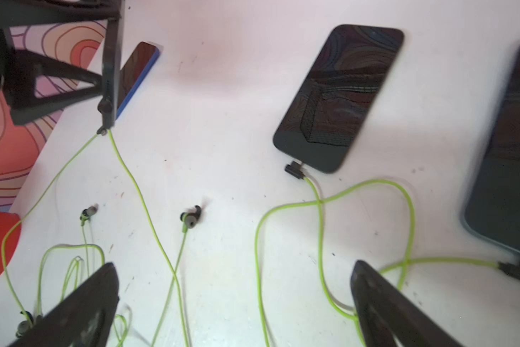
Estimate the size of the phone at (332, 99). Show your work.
Actual span ~ 15.2 cm
Edge pixels: (301, 161), (371, 26)
Span in the image = sqrt((371 - 301)**2 + (161 - 26)**2) = 152 px
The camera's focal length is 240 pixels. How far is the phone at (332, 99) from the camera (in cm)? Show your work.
Distance from the camera = focal length * actual span / span in the image = 240 * 15.2 / 152 = 24.0 cm
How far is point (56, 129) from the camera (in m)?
0.51
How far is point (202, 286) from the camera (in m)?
0.23
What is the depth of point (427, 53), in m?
0.22
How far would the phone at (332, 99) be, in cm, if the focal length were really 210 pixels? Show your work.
Distance from the camera = focal length * actual span / span in the image = 210 * 15.2 / 152 = 21.0 cm
